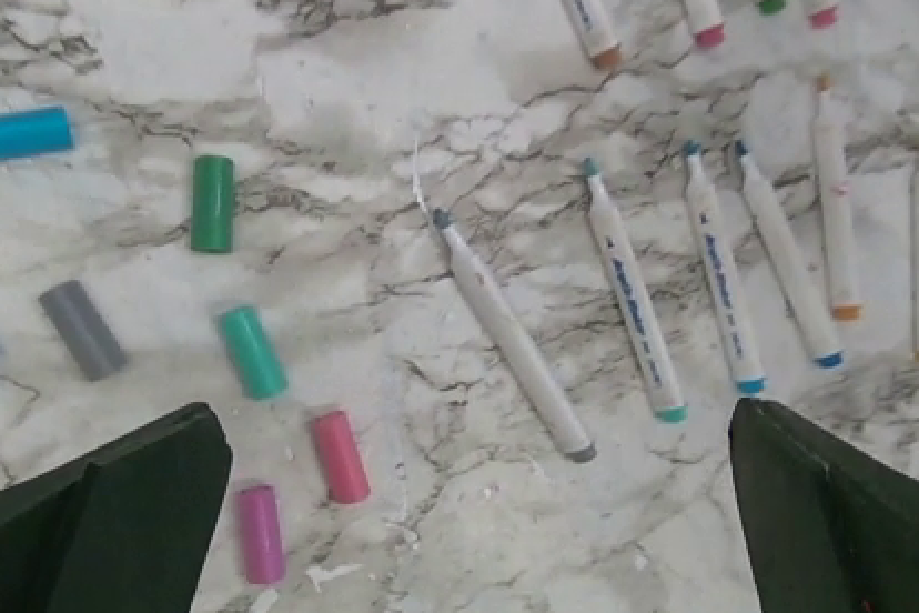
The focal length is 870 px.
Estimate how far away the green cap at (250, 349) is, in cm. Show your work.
Actual size ≈ 3.2 cm
Opposite edges: (233, 309), (272, 398)
Size in the image = √((272 - 233)² + (398 - 309)²) = 97 px
Depth = focal length × actual size / size in the image = 870 × 3.2 / 97 = 28.7 cm
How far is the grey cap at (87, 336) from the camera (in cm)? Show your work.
Actual size ≈ 3.0 cm
Opposite edges: (56, 287), (111, 374)
Size in the image = √((111 - 56)² + (374 - 287)²) = 103 px
Depth = focal length × actual size / size in the image = 870 × 3.0 / 103 = 25.3 cm
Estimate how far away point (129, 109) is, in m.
0.273
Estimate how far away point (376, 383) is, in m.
0.309
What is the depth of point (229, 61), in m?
0.287
